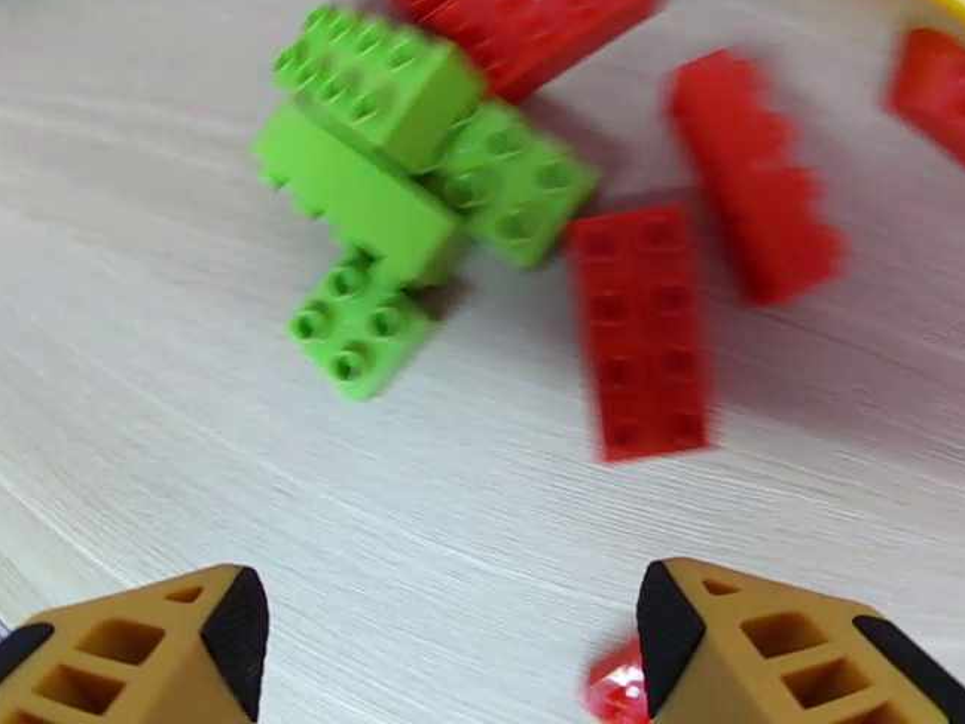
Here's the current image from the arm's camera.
Q: tcp to the big green brick at (384, 213) along the approach axis, how far
A) 24 centimetres
B) 15 centimetres
C) 39 centimetres
D) 9 centimetres
A: D) 9 centimetres
Q: In this picture, the big green brick at (384, 213) is left of the gripper or right?
A) left
B) right
A: A) left
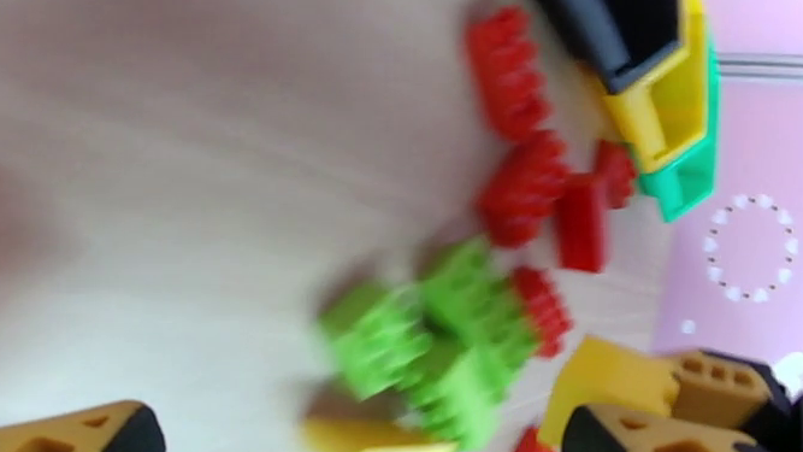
Q: tcp to the small green brick at (373, 332) along the approach axis, how far
A) 1 centimetre
B) 2 centimetres
C) 4 centimetres
D) 7 centimetres
A: D) 7 centimetres
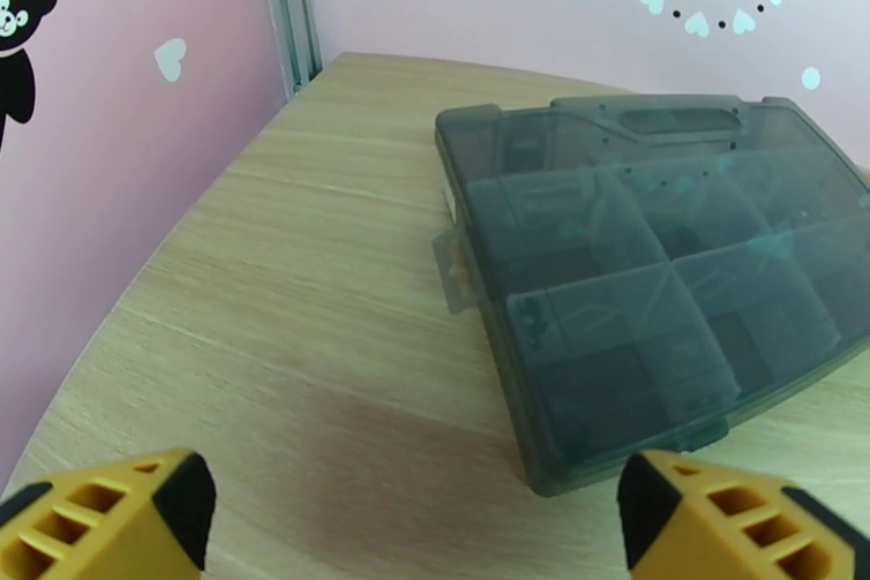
Q: tcp to the organizer at (666, 250) along the approach axis, how far
A) 10 centimetres
B) 5 centimetres
A: A) 10 centimetres
